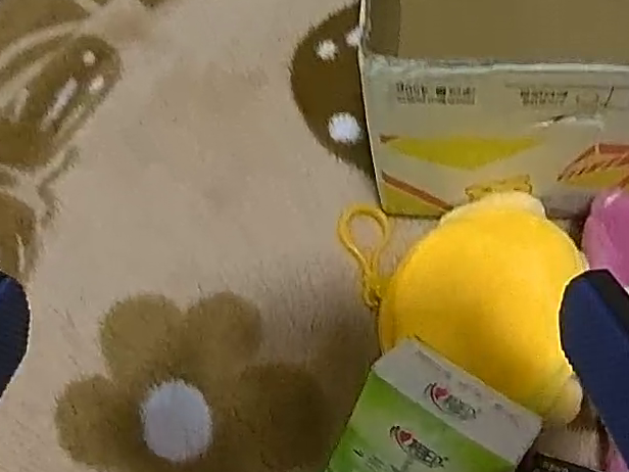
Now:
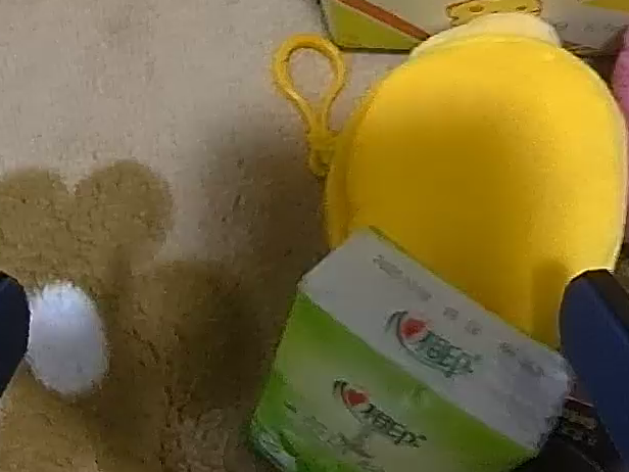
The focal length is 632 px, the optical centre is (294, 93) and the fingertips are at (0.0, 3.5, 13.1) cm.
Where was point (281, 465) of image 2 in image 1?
out of view
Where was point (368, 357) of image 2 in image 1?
[412, 407]
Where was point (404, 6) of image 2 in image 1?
[435, 188]
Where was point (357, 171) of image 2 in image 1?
[401, 301]
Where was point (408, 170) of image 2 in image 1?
[437, 299]
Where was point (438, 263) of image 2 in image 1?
[456, 356]
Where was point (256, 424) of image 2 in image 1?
out of view
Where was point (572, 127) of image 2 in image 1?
[550, 270]
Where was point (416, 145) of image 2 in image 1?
[442, 282]
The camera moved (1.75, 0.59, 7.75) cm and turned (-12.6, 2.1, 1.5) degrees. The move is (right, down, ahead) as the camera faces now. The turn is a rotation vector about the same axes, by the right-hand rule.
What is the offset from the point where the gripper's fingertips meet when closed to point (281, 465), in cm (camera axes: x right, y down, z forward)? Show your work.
Same point in image 1: out of view, so can't triangulate
Depth by eye ≈ 14.2 cm
Right of the camera ≈ -0.3 cm
Down from the camera ≈ 9.6 cm
Offset = (right, down, depth) − fingertips = (-0.3, 9.6, 14.2) − (0.0, 3.5, 13.1) = (-0.3, 6.1, 1.1) cm
Is that point where the fingertips would close? no
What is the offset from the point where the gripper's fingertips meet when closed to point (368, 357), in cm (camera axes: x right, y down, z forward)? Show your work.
Same point in image 1: (412, 407)
Lens distortion: too large to triangulate
Depth by eye ≈ 10.2 cm
Right of the camera ≈ 1.3 cm
Down from the camera ≈ 4.6 cm
Offset = (right, down, depth) − fingertips = (1.3, 4.6, 10.2) − (0.0, 3.5, 13.1) = (1.3, 1.1, -2.9) cm
Is that point where the fingertips would close? maybe
